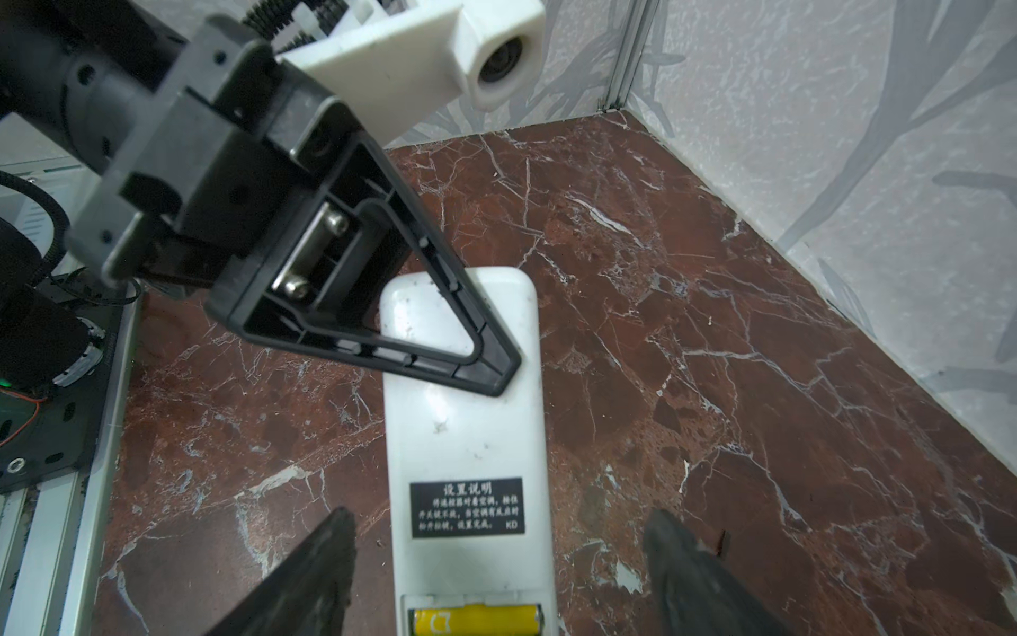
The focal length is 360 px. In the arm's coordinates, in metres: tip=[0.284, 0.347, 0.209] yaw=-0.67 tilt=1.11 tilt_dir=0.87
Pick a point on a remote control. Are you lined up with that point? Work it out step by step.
Remote control: at (462, 434)
Going straight down, the gripper lands at: (486, 540)
Offset right in the image: about -0.008 m
Offset up in the image: about 0.027 m
Image right, in the arm's axes = (cos(yaw), sin(yaw)) = (cos(-0.67), sin(-0.67)) = (0.784, -0.621)
Image up, in the arm's axes = (-sin(yaw), cos(yaw)) = (0.621, 0.784)
Move = offset right * image right + offset up * image up = -0.008 * (0.784, -0.621) + 0.027 * (0.621, 0.784) = (0.010, 0.026) m
Target = tip + move = (0.284, 0.347) + (0.010, 0.026) = (0.294, 0.373) m
Length of the move = sqrt(0.010^2 + 0.026^2) = 0.028 m
Lined up (within 0.02 m)? 0.028 >= 0.02, so no
